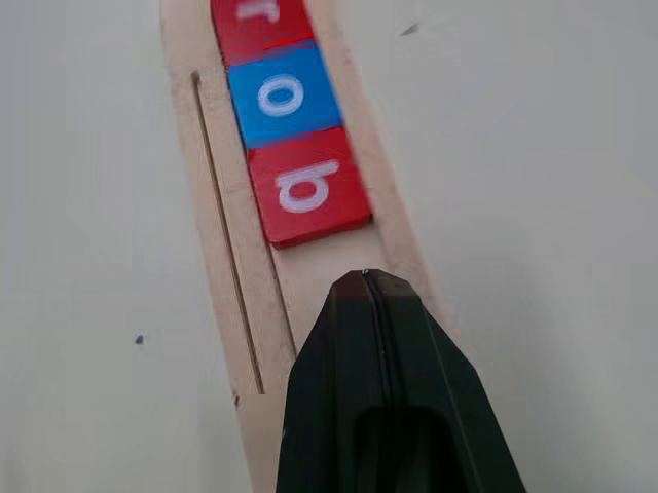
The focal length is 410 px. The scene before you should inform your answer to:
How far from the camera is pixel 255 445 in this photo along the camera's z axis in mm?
113

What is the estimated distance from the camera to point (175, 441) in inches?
4.76

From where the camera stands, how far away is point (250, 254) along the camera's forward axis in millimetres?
123

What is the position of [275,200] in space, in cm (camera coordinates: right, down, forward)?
(-1.5, -1.4, 12.3)

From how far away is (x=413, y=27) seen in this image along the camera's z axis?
15.1cm

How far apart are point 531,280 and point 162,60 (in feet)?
0.50

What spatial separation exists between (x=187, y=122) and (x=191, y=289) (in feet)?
0.18

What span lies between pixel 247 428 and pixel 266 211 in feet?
0.21

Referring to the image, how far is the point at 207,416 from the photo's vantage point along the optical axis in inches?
4.76

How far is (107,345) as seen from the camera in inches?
5.11

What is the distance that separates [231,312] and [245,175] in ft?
0.14

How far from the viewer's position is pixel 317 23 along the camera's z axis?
0.464 feet

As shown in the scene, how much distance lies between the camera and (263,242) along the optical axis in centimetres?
12.4

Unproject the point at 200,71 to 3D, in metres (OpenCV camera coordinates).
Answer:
(-0.042, -0.061, 0.139)

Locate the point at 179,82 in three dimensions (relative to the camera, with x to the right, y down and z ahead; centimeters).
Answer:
(-5.0, -5.8, 14.0)

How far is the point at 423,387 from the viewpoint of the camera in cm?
6.1

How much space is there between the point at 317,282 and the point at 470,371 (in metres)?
0.06
